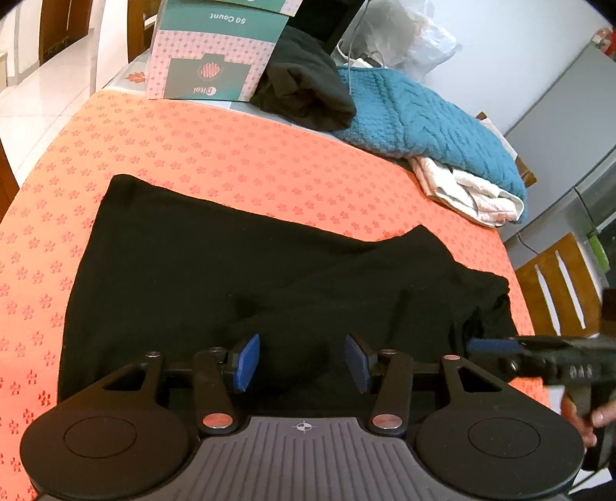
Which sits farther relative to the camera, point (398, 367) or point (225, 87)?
point (225, 87)

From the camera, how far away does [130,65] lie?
318 mm

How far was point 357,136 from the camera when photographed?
0.41 m

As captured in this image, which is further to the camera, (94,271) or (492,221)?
(492,221)

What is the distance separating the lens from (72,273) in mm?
167

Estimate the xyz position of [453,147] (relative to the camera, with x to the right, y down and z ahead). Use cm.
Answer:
(24.8, -20.5, 41.3)

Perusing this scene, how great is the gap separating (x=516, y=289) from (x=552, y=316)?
659 millimetres

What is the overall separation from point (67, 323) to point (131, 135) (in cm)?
21.8

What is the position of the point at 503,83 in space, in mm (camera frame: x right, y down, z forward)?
(905, -850, 884)

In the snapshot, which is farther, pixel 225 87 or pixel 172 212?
pixel 225 87

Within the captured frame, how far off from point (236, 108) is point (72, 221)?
276mm

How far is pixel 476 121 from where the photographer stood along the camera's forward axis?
504 millimetres

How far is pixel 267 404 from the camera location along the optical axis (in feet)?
0.55

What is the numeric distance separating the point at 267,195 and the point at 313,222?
0.06 meters

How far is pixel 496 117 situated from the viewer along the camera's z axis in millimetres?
1055

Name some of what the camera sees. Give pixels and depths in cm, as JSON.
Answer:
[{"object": "folded black garment", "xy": [308, 85], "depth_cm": 33.0}, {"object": "orange patterned table cover", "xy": [216, 154], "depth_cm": 29.2}, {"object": "teal knitted sweater", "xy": [424, 120], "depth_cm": 41.9}, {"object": "white cloth", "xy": [474, 193], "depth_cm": 46.4}]

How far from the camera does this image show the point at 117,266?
17.8 centimetres

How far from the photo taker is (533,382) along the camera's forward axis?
1.158ft
